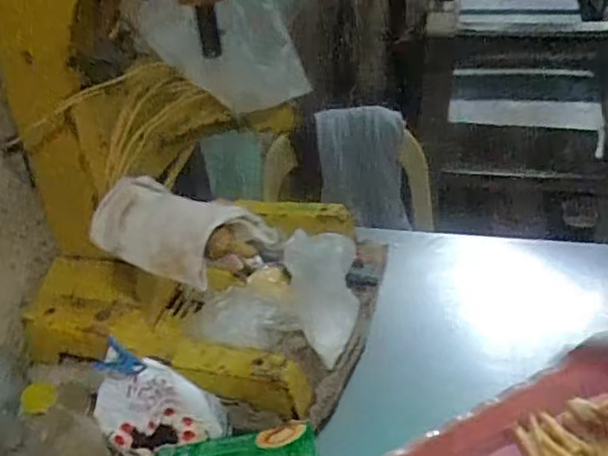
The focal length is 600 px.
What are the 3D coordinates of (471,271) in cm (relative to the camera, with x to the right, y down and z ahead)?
(26.6, 6.9, 94.2)

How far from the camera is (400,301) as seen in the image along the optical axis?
0.979 m

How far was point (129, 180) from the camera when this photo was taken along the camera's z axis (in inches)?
23.78

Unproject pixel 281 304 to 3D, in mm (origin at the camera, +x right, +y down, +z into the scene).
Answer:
(-27, 94, 739)

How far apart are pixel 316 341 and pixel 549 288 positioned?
1.438ft

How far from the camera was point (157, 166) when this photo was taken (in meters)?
0.760

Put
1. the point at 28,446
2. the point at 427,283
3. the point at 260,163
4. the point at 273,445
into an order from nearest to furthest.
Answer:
the point at 273,445 → the point at 28,446 → the point at 427,283 → the point at 260,163

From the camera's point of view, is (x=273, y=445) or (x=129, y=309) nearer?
(x=273, y=445)

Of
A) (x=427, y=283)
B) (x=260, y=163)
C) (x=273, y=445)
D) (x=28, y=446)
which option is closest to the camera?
(x=273, y=445)

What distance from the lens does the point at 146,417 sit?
60.8cm

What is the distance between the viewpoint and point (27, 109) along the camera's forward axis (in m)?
0.646

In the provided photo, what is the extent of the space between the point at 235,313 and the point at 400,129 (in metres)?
0.809

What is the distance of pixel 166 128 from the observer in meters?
0.722

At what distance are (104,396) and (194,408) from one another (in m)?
0.088

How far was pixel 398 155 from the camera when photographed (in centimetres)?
145.2

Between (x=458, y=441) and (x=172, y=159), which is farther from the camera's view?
(x=172, y=159)

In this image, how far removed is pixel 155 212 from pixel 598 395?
501mm

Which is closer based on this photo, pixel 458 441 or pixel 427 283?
pixel 458 441

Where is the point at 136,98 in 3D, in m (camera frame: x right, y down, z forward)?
(-0.189, -0.146, 0.678)

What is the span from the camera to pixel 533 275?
3.114ft

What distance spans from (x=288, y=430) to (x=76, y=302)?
0.317m

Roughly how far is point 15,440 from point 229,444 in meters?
0.265

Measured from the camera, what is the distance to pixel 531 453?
604 millimetres
